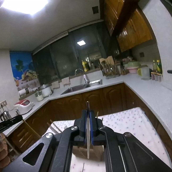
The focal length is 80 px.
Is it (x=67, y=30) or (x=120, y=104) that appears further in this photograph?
(x=67, y=30)

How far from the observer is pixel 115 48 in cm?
167.7

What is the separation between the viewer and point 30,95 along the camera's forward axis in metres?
1.610

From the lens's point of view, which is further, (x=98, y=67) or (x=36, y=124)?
(x=98, y=67)

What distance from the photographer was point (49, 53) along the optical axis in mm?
2030

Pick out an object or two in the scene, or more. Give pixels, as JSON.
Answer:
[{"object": "wooden stick", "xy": [32, 130]}, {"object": "fork", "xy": [65, 127]}, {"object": "slim metal chopstick", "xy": [88, 139]}]

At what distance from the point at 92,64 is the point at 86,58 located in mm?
264

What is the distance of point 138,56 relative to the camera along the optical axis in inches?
51.82

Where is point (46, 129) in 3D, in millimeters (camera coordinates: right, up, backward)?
(-704, -759, -1192)

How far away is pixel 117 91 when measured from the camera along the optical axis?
1217 millimetres

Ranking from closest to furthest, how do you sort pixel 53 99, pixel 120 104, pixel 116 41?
pixel 120 104
pixel 53 99
pixel 116 41

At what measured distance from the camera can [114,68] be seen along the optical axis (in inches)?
56.85

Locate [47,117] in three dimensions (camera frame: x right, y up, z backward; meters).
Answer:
(-0.714, -0.589, -1.320)

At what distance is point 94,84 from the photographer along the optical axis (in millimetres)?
1514

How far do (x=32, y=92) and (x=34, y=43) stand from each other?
131.9 centimetres

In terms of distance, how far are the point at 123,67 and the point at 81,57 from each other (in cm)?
101.3

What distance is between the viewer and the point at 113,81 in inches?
49.89

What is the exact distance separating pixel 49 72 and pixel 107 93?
5.658ft
